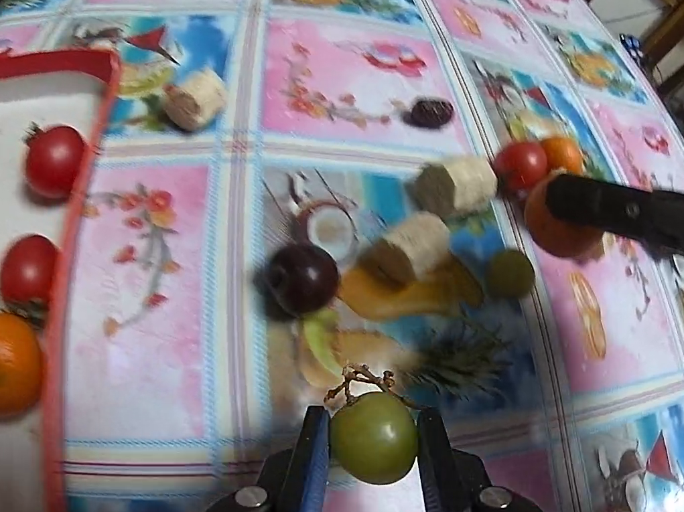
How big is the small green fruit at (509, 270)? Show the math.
Physical size ≈ 2.5 cm
Endpoints: (509, 247), (509, 300)
Apparent size = 300 − 247 = 53 px
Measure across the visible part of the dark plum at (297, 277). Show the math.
Physical size ≈ 2.8 cm
Endpoints: (272, 253), (326, 306)
Apparent size = √((326 − 272)² + (306 − 253)²) = 76 px
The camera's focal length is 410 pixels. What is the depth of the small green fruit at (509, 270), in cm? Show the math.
Depth = focal length × physical size ÷ apparent size = 410 × 2.5 ÷ 53 = 19.3 cm
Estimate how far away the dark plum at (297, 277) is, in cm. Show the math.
Depth = focal length × physical size ÷ apparent size = 410 × 2.8 ÷ 76 = 15.1 cm
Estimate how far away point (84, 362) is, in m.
0.126
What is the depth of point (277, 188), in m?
0.177
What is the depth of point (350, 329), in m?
0.165
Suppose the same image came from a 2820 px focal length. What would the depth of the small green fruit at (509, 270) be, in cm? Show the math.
Depth = focal length × physical size ÷ apparent size = 2820 × 2.5 ÷ 53 = 133.0 cm
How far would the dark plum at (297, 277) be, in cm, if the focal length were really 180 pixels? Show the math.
Depth = focal length × physical size ÷ apparent size = 180 × 2.8 ÷ 76 = 6.6 cm
